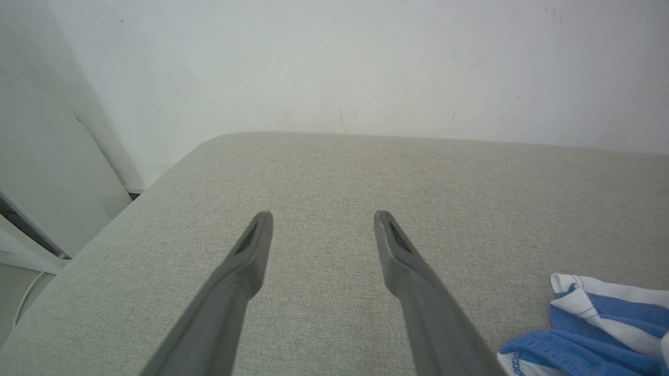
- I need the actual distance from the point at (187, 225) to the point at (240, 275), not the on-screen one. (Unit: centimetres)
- 28.8 centimeters
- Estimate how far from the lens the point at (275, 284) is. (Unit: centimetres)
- 24.5 centimeters
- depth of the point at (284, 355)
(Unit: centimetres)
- 20.4 centimeters
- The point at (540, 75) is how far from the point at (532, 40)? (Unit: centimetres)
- 7.4 centimeters
